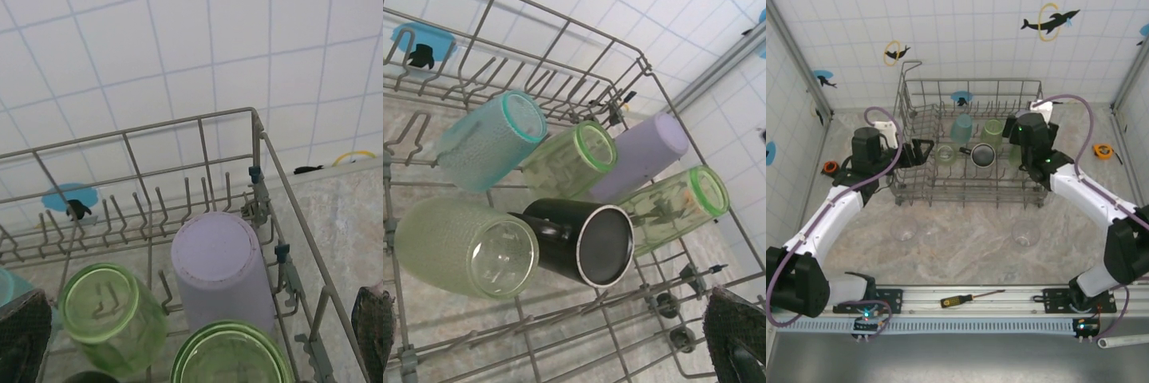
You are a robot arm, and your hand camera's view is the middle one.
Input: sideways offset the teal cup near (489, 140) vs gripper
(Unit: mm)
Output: 53 mm to the left or so.
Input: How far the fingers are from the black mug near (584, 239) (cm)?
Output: About 19.9 cm straight-line.
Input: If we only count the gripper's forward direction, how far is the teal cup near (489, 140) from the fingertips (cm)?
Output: That'd be 21.8 cm.
